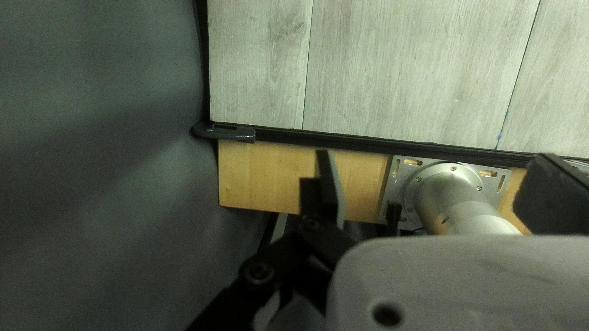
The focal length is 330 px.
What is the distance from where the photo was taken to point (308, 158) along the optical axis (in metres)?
0.561

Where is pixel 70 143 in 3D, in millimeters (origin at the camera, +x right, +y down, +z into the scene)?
(-195, -19, 290)

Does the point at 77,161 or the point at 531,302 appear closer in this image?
the point at 531,302

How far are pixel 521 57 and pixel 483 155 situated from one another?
0.491ft

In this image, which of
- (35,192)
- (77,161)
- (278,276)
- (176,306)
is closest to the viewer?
(278,276)

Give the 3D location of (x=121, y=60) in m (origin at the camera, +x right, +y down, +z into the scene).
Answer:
(-0.181, -0.111, 0.351)

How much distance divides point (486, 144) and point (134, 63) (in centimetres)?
51.0

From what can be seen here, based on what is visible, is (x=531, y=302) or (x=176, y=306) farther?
(x=176, y=306)

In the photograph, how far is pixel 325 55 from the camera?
50.0 cm

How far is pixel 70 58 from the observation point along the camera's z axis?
28.7cm

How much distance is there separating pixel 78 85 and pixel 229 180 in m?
0.322

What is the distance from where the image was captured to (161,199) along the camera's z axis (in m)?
0.430

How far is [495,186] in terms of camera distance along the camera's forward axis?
0.537 metres

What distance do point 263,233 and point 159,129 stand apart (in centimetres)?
46.6

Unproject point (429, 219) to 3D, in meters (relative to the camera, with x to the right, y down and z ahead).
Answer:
(0.198, 0.079, 0.475)

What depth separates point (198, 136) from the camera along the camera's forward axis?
54.2cm

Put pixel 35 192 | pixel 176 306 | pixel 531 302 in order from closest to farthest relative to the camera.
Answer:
pixel 531 302 → pixel 35 192 → pixel 176 306

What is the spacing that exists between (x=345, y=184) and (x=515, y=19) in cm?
33.9

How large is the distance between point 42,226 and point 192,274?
26.9cm

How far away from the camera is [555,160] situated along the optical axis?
0.133 metres

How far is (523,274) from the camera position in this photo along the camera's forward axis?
72 millimetres

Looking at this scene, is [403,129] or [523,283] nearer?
[523,283]

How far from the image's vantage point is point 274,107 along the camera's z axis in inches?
21.12
